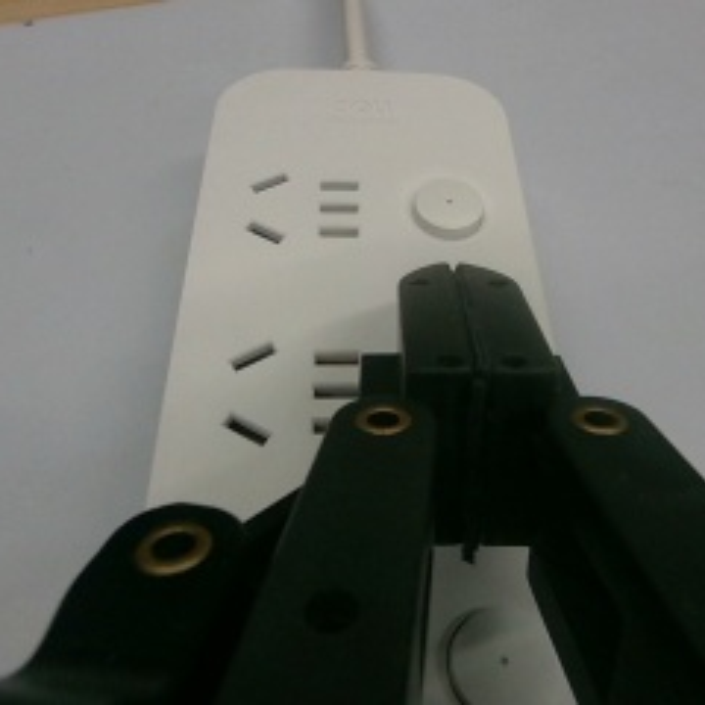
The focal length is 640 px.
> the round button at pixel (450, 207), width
The round button at pixel (450, 207): about 1.4 centimeters.
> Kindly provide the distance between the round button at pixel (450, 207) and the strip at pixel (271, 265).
It's about 3.7 centimeters.
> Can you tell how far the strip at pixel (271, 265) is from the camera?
12.0 centimeters, roughly.
